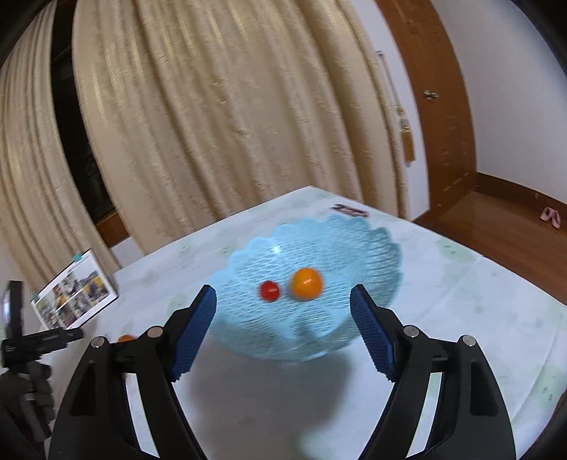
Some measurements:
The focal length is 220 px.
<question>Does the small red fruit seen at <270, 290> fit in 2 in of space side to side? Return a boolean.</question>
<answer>True</answer>
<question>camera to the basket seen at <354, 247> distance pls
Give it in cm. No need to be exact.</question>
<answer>Around 26 cm</answer>
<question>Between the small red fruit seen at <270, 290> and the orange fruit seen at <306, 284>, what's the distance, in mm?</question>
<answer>Around 48 mm</answer>
